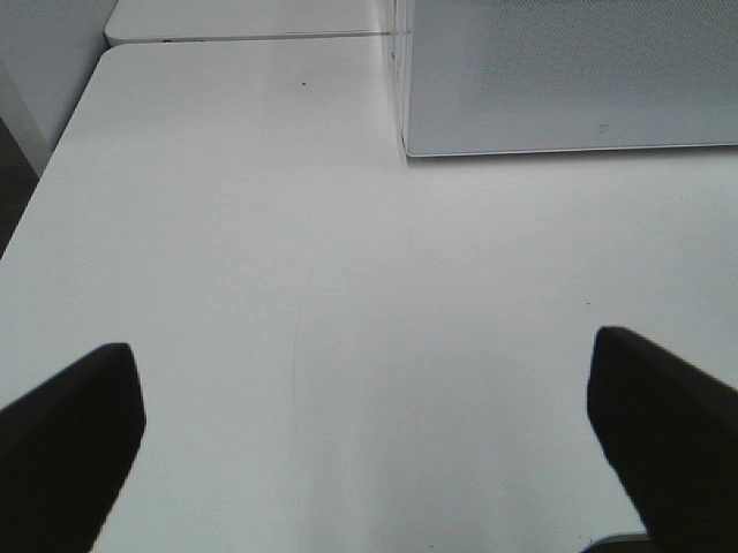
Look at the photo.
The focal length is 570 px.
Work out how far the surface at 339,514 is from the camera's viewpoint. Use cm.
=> 34
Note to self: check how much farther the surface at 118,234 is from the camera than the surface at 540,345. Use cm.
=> 8
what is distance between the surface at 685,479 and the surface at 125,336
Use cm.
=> 40
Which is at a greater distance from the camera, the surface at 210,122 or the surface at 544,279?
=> surface at 210,122
